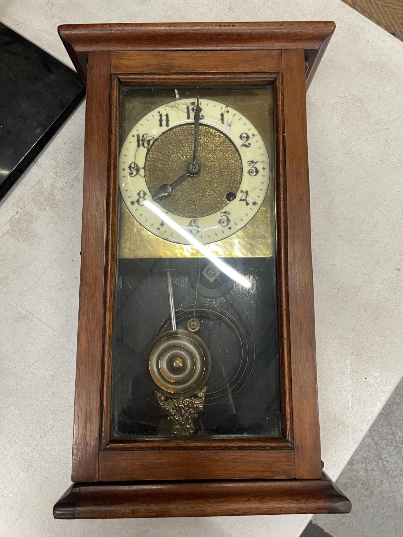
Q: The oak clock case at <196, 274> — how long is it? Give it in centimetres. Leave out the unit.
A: 42.5
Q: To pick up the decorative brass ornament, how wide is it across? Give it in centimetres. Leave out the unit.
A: 4.9
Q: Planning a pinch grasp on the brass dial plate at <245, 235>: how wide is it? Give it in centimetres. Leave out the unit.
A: 14.9
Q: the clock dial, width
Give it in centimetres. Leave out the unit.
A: 13.1
